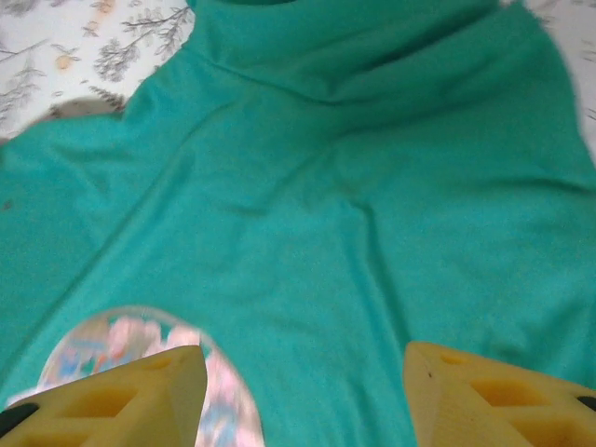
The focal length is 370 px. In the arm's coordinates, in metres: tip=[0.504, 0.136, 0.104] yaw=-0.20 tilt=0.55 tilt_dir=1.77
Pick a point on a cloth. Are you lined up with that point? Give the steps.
Cloth: at (354, 186)
Spot straight below the gripper: (343, 308)
Offset right in the image ~ 0.008 m
Offset up in the image ~ 0.058 m
Image right, in the arm's axes = (cos(yaw), sin(yaw)) = (cos(-0.20), sin(-0.20)) = (0.980, -0.199)
Image up, in the arm's axes = (-sin(yaw), cos(yaw)) = (0.199, 0.980)
Move = offset right * image right + offset up * image up = 0.008 * (0.980, -0.199) + 0.058 * (0.199, 0.980) = (0.019, 0.055) m
Target = tip + move = (0.504, 0.136) + (0.019, 0.055) = (0.523, 0.191) m
Length of the move = sqrt(0.019**2 + 0.055**2) = 0.058 m
Lined up (within 0.02 m)? 0.058 >= 0.02, so no
